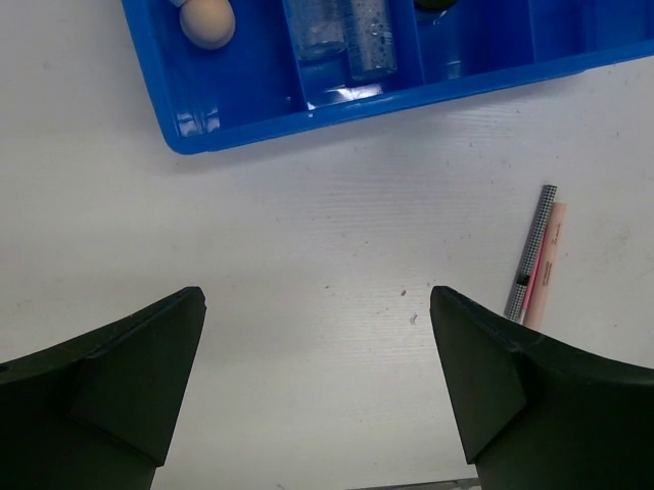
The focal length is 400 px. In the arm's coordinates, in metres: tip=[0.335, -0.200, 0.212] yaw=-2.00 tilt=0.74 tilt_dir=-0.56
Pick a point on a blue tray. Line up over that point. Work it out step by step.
Blue tray: at (246, 92)
Spot straight below the gripper: (297, 233)
Gap right in the picture ≈ -0.037 m
Gap up in the picture ≈ 0.115 m
Picture right, in the arm's axes = (cos(yaw), sin(yaw)) = (cos(-2.00), sin(-2.00)) = (-0.416, -0.909)
Picture up, in the arm's axes = (-sin(yaw), cos(yaw)) = (0.909, -0.416)
Move = gap right × picture right + gap up × picture up = -0.037 × (-0.416, -0.909) + 0.115 × (0.909, -0.416) = (0.120, -0.014) m
Goal = tip + move = (0.335, -0.200) + (0.120, -0.014) = (0.455, -0.214) m
Distance to move = √(0.120² + (-0.014)²) = 0.121 m
Lined up already (within 0.02 m)? 0.121 ≥ 0.02, so no
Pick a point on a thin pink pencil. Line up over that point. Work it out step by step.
Thin pink pencil: at (532, 278)
Spot straight below the gripper: (297, 233)
Gap right in the picture ≈ 0.221 m
Gap up in the picture ≈ -0.047 m
Picture right, in the arm's axes = (cos(yaw), sin(yaw)) = (cos(-2.00), sin(-2.00)) = (-0.416, -0.909)
Picture up, in the arm's axes = (-sin(yaw), cos(yaw)) = (0.909, -0.416)
Move = gap right × picture right + gap up × picture up = 0.221 × (-0.416, -0.909) + (-0.047) × (0.909, -0.416) = (-0.135, -0.181) m
Goal = tip + move = (0.335, -0.200) + (-0.135, -0.181) = (0.200, -0.381) m
Distance to move = √((-0.135)² + (-0.181)²) = 0.226 m
Lined up already (within 0.02 m)? 0.226 ≥ 0.02, so no
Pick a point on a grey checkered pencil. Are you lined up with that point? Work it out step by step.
Grey checkered pencil: at (529, 255)
Spot straight below the gripper: (297, 233)
Gap right in the picture ≈ 0.215 m
Gap up in the picture ≈ -0.026 m
Picture right, in the arm's axes = (cos(yaw), sin(yaw)) = (cos(-2.00), sin(-2.00)) = (-0.416, -0.909)
Picture up, in the arm's axes = (-sin(yaw), cos(yaw)) = (0.909, -0.416)
Move = gap right × picture right + gap up × picture up = 0.215 × (-0.416, -0.909) + (-0.026) × (0.909, -0.416) = (-0.113, -0.185) m
Goal = tip + move = (0.335, -0.200) + (-0.113, -0.185) = (0.222, -0.385) m
Distance to move = √((-0.113)² + (-0.185)²) = 0.217 m
Lined up (within 0.02 m)? 0.217 ≥ 0.02, so no
